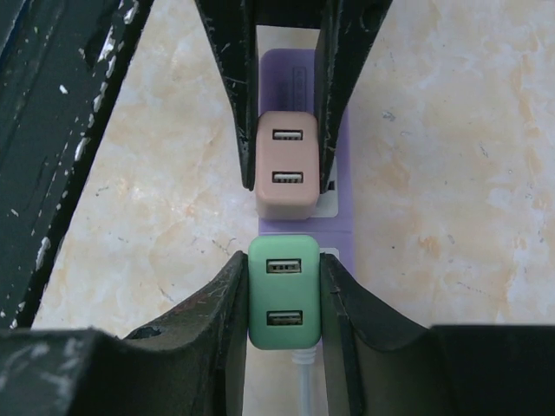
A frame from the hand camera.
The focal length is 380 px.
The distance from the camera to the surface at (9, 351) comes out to 34 mm.
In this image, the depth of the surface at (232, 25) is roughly 125 mm.
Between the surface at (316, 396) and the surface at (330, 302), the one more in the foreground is the surface at (330, 302).
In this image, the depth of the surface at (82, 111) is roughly 232 mm.
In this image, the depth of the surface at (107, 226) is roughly 223 mm.
